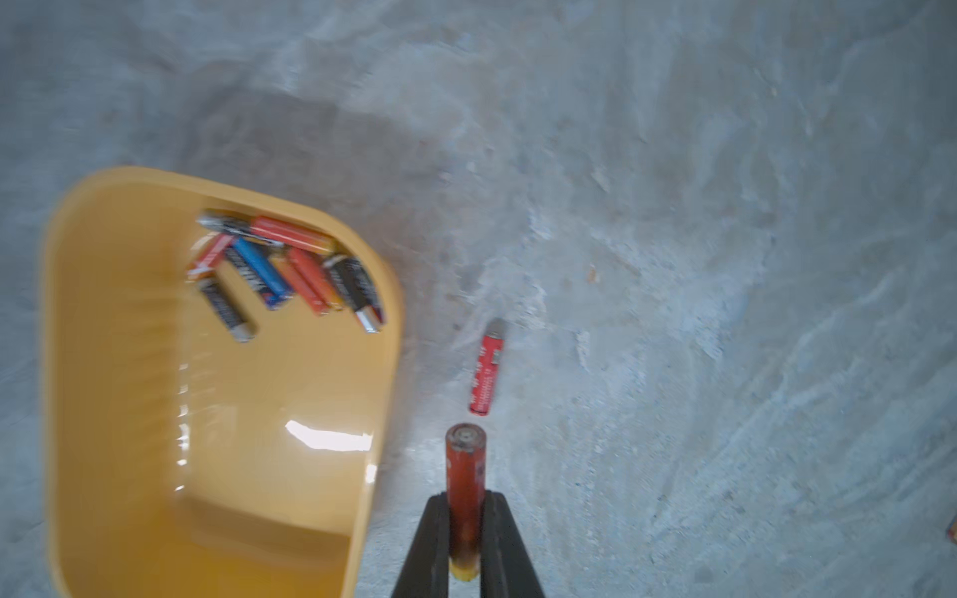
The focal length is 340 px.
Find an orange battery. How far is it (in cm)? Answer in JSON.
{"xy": [267, 227], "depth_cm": 19.4}
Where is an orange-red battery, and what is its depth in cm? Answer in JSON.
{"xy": [277, 258], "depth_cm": 21.2}
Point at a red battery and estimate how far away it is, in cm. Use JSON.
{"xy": [493, 341], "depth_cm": 21.1}
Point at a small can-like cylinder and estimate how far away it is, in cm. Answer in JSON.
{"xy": [211, 289], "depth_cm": 22.1}
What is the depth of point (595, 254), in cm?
20.8
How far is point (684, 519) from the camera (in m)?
0.233
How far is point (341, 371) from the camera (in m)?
0.228
